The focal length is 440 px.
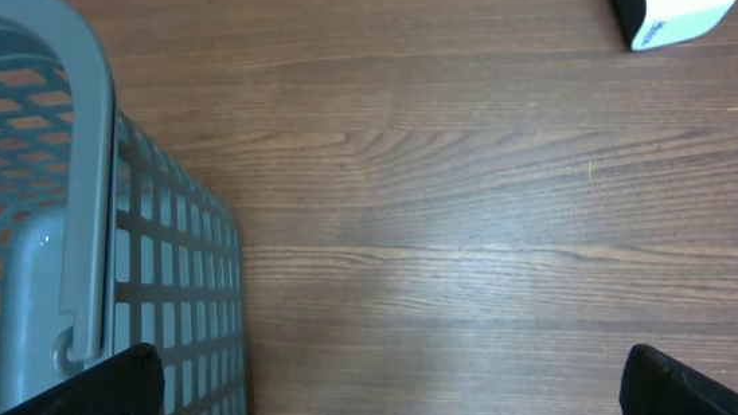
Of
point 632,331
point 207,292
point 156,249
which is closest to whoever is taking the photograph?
point 156,249

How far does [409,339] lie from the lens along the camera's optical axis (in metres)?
0.422

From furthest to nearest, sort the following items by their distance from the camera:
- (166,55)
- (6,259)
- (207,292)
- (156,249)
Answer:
1. (166,55)
2. (6,259)
3. (207,292)
4. (156,249)

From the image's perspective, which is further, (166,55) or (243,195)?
(166,55)

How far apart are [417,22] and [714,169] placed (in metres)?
0.346

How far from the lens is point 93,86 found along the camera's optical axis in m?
0.187

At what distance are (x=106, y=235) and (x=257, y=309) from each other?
28.0cm

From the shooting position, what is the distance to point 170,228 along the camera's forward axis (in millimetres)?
275

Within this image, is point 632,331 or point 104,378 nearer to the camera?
point 104,378

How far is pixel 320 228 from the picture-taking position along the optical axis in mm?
453

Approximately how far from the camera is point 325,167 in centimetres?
46.6

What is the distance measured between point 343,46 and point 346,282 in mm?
262

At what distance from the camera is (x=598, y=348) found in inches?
15.81

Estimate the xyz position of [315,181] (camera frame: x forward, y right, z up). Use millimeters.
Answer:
(464, -56, 27)

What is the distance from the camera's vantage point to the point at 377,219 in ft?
1.473

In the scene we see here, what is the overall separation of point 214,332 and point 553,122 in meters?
0.379

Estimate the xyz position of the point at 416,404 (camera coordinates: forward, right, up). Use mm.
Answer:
(409, 45, -187)

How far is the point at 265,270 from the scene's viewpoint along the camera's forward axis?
45.0 cm

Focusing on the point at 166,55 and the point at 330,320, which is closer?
the point at 330,320

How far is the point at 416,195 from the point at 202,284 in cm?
22.4

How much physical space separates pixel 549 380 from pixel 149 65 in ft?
1.793

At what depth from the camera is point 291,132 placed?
1.569 feet

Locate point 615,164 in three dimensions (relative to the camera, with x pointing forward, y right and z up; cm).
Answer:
(43.5, 25.1, 4.4)
